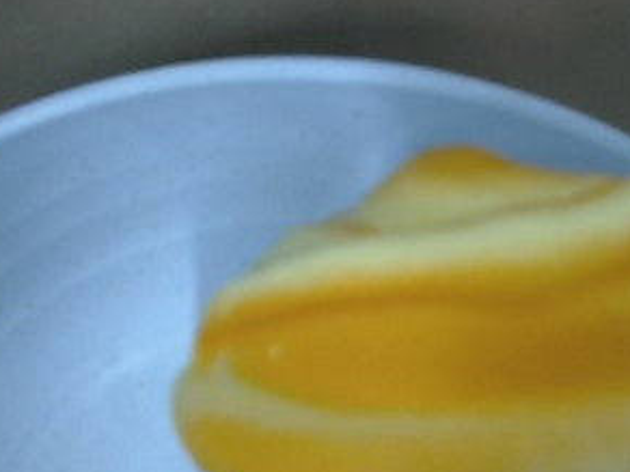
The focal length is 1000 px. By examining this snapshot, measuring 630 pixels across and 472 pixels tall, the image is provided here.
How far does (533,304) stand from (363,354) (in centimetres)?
2.6

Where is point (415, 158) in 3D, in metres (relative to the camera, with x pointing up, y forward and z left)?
(0.012, 0.157, -0.016)

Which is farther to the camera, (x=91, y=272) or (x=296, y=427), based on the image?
(x=91, y=272)

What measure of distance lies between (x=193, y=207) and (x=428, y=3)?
49 millimetres

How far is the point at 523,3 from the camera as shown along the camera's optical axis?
152 mm

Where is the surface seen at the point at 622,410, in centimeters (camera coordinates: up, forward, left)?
(-2.4, 13.8, -4.2)

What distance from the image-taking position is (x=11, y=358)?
171 millimetres

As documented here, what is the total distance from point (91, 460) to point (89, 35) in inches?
2.76

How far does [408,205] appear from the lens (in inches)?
6.26

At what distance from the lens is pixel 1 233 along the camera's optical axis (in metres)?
0.16

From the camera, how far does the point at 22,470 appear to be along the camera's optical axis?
17.5cm

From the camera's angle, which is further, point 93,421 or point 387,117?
point 93,421

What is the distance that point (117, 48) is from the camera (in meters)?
0.16

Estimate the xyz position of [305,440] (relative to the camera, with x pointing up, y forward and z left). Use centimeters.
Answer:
(-2.7, 13.6, 0.1)

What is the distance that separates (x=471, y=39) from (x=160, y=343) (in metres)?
0.07

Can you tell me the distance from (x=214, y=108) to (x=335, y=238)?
0.03m

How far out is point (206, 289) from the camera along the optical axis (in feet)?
0.54

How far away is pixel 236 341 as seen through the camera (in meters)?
0.15

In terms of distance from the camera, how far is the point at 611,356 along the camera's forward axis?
14.3cm

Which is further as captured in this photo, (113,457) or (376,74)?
(113,457)

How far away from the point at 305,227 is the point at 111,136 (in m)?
0.03
